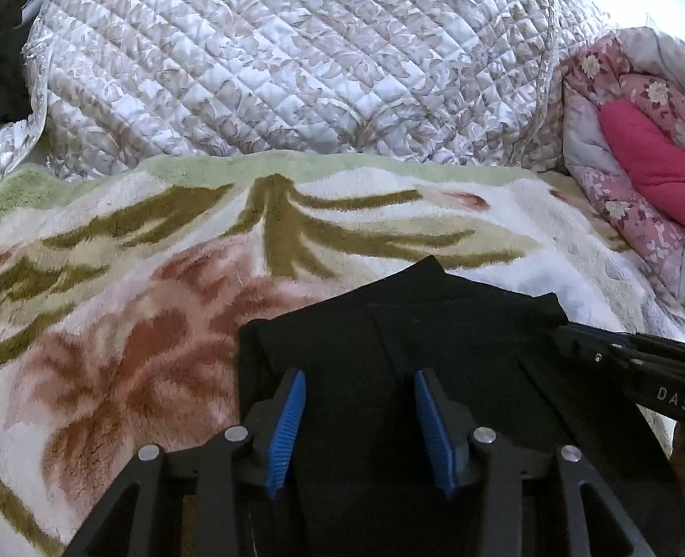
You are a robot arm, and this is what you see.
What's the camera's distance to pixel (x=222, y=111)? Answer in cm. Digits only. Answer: 30.7
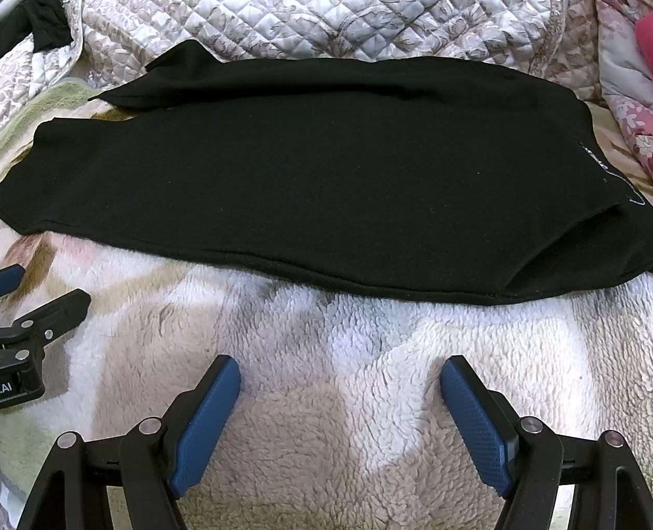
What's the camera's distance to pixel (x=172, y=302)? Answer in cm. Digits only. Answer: 13.3
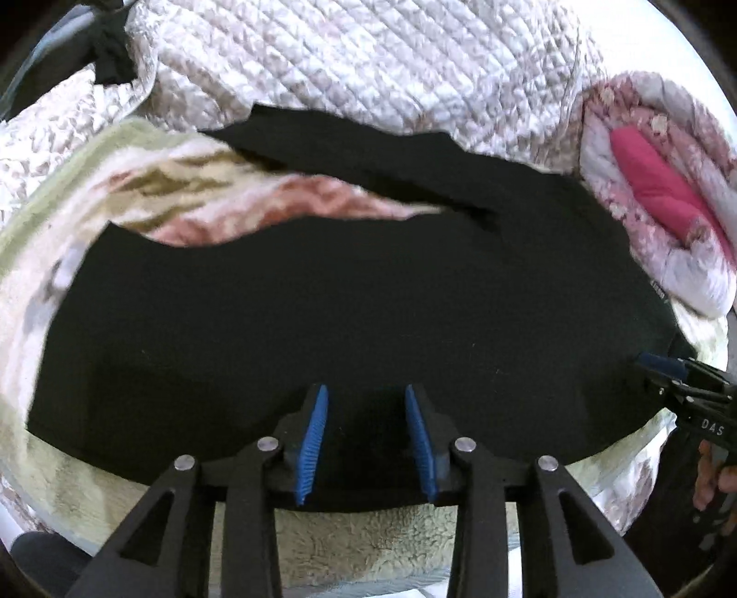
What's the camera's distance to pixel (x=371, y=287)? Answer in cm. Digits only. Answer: 16.2
